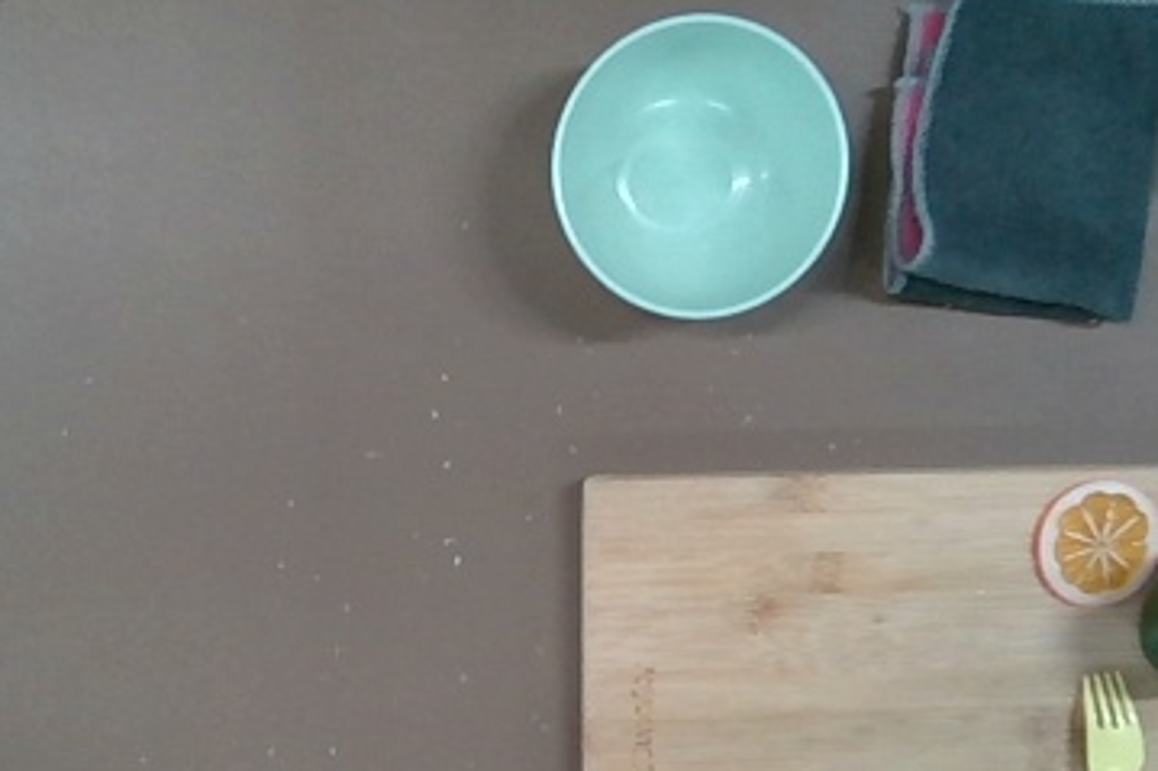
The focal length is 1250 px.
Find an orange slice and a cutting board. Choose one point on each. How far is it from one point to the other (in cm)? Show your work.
Orange slice: pixel (1098, 533), depth ≈ 56.0 cm
Cutting board: pixel (830, 662), depth ≈ 57.2 cm
Offset in the image plane ≈ 13.2 cm
Depth offset = 57.2 - 56.0 = 1.2 cm
Total distance = √(offset in the image plane² + depth offset²) = √(13.2² + 1.2²) = 13.3 cm
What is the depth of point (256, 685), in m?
0.589
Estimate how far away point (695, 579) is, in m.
0.566
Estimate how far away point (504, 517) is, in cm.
57.7
